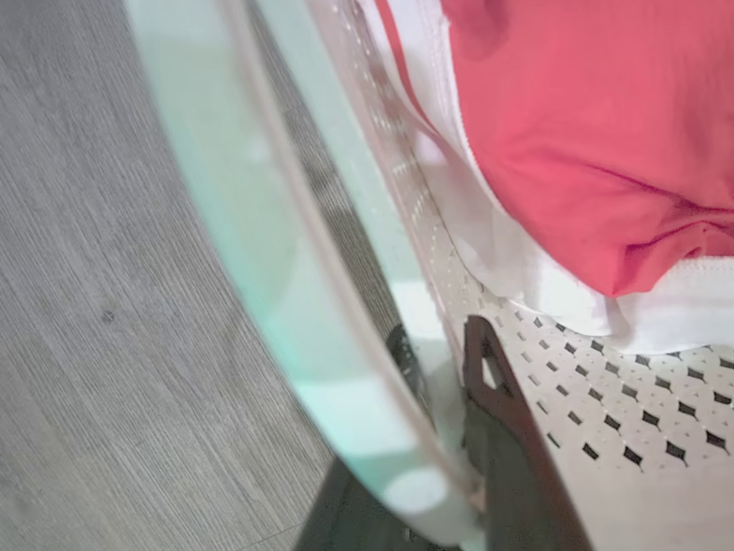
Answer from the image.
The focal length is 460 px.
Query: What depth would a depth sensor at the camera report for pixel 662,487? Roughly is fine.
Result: around 4 in
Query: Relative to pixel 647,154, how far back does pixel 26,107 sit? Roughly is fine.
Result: around 11 in
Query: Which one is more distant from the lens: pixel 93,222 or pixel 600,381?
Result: pixel 93,222
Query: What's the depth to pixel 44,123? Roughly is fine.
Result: around 15 in
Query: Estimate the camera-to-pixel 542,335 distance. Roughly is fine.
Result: around 6 in
